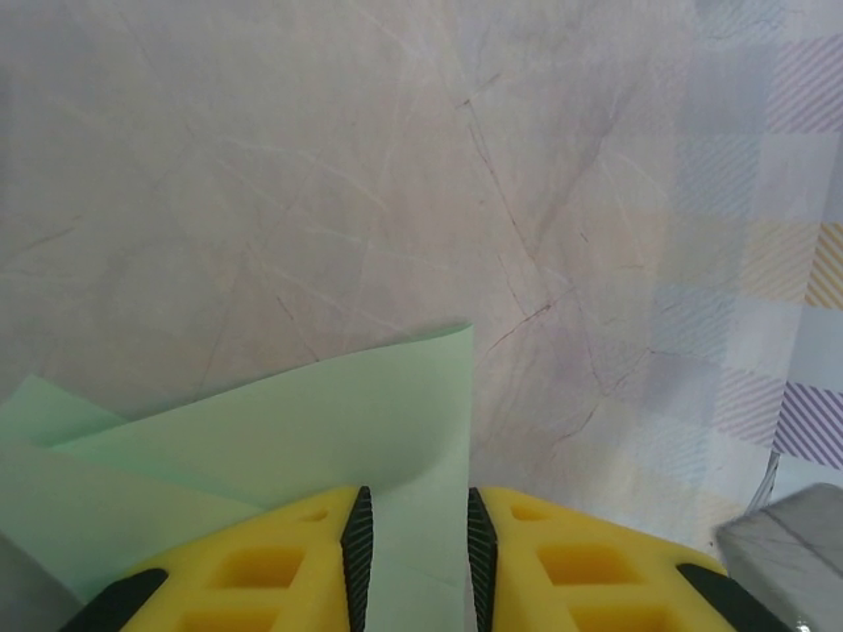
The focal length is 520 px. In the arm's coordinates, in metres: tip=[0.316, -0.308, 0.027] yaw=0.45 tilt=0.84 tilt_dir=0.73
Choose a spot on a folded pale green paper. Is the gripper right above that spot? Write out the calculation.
Folded pale green paper: pixel (329, 408)
Going straight down, the gripper lands at: (375, 489)
Gap right in the image: about -0.010 m
Gap up in the image: about 0.020 m
Image right, in the arm's axes = (cos(yaw), sin(yaw)) = (cos(0.45), sin(0.45)) = (0.900, 0.435)
Image up, in the arm's axes = (-sin(yaw), cos(yaw)) = (-0.435, 0.900)
Move = gap right * image right + gap up * image up = -0.010 * (0.900, 0.435) + 0.020 * (-0.435, 0.900) = (-0.018, 0.014) m
Goal = tip + move = (0.316, -0.308) + (-0.018, 0.014) = (0.298, -0.294) m
Length of the move = sqrt((-0.018)^2 + 0.014^2) = 0.023 m
Lined up (within 0.02 m)? 0.023 >= 0.02, so no
